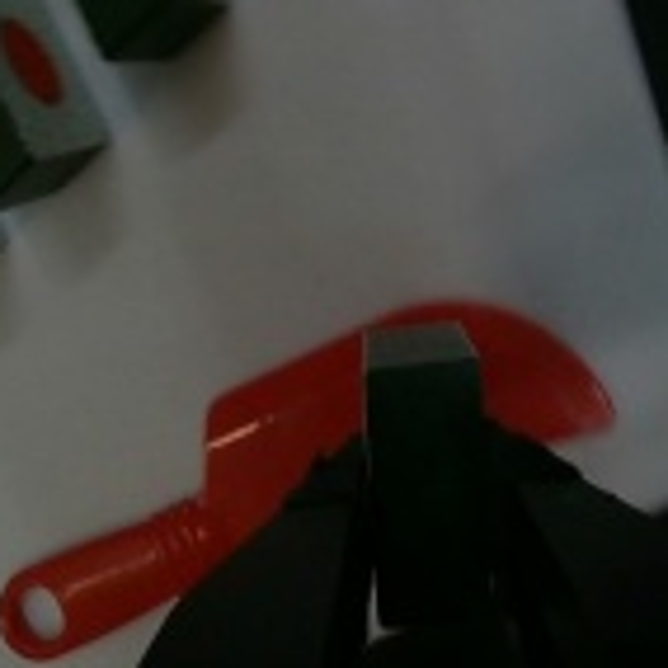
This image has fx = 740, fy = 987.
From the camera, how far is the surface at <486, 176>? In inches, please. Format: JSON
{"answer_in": 7.6}

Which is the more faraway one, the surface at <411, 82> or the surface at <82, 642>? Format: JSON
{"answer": "surface at <82, 642>"}

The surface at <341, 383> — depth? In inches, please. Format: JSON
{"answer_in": 8.2}

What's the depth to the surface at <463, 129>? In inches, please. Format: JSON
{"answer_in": 7.5}

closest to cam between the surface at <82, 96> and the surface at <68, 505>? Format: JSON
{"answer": "surface at <82, 96>"}

